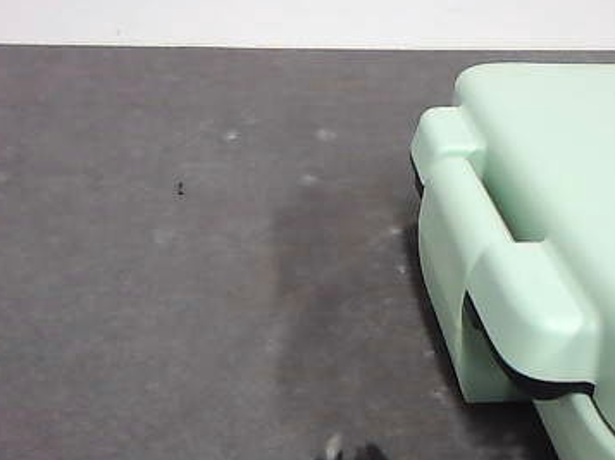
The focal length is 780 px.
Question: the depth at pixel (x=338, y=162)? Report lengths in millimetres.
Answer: Its depth is about 496 millimetres.

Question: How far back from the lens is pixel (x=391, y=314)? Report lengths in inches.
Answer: Close to 13.9 inches.

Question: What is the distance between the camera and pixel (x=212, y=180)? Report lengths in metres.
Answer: Looks like 0.471 metres.

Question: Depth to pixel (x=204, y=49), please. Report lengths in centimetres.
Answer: Around 69.1 centimetres.

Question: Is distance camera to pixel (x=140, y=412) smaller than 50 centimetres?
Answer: yes

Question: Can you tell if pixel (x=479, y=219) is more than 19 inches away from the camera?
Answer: no

